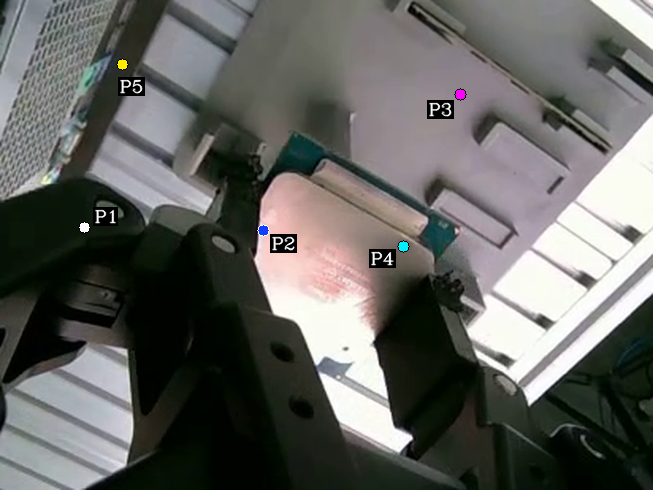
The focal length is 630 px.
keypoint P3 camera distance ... 37 cm
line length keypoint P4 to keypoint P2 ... 3 cm
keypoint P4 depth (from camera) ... 14 cm
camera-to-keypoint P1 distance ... 10 cm
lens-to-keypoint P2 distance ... 14 cm
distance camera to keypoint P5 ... 35 cm
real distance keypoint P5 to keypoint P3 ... 19 cm
